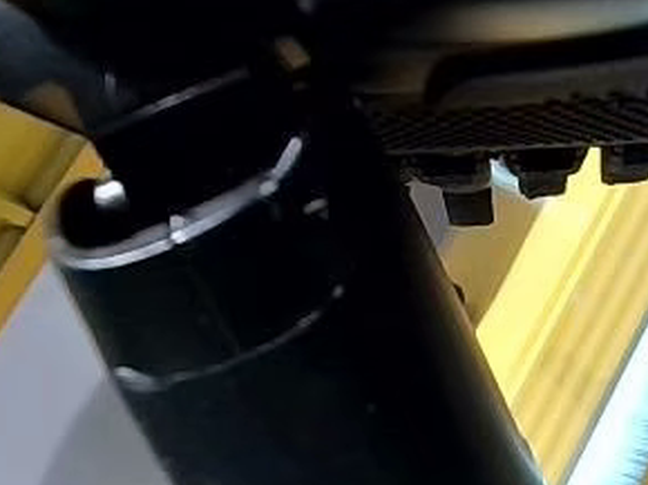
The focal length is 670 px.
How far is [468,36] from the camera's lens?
58mm

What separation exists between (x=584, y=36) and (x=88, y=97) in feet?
0.143

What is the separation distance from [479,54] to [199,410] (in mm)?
43

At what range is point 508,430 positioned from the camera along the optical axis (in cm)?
7.8

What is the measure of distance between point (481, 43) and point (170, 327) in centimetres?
3.8

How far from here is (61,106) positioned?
6.8 cm

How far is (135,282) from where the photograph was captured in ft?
0.216

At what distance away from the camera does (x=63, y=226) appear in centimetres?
7.0

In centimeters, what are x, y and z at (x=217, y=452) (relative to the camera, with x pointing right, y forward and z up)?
(-1.1, 7.0, -2.1)

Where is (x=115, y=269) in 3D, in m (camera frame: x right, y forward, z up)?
(-0.018, 0.066, -0.003)

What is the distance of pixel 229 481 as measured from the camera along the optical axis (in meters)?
0.071

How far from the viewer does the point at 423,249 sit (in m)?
0.073

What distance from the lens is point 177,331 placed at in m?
0.067

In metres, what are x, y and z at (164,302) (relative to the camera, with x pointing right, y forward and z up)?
(-0.014, 0.066, -0.006)

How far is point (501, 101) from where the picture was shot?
0.069 m

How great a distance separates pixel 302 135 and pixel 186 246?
1.4cm
